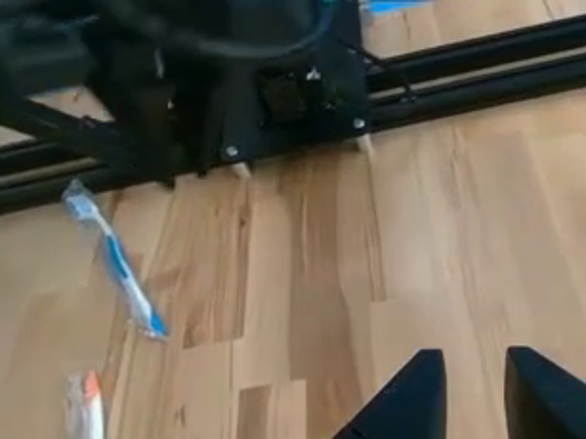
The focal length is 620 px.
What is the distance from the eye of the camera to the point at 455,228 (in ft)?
1.419

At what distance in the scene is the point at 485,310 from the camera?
37.8cm

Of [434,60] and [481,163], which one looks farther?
[434,60]

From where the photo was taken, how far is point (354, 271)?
43.7 cm

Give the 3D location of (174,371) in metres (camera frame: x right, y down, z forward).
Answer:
(-0.077, 0.102, 0.431)

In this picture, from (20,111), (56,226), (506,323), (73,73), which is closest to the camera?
(73,73)

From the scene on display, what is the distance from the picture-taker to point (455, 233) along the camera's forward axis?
1.405 feet

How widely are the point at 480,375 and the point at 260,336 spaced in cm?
15.2

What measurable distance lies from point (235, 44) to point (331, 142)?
0.714ft

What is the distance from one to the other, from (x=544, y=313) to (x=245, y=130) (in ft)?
0.961

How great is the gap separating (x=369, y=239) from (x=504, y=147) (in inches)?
5.21

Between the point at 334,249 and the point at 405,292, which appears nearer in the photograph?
the point at 405,292

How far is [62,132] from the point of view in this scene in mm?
546

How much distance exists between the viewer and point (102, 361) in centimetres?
45.8

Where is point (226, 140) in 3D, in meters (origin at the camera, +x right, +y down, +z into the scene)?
(-0.052, -0.064, 0.536)

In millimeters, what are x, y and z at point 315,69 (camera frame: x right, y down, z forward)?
(21, -120, 513)

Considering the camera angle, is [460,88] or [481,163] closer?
[481,163]

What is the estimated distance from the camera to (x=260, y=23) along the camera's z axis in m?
0.303

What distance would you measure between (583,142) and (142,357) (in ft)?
1.179

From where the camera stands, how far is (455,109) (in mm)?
510

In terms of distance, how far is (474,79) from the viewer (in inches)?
20.17

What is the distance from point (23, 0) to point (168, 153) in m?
0.502

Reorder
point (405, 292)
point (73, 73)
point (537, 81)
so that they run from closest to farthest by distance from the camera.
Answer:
point (73, 73)
point (405, 292)
point (537, 81)
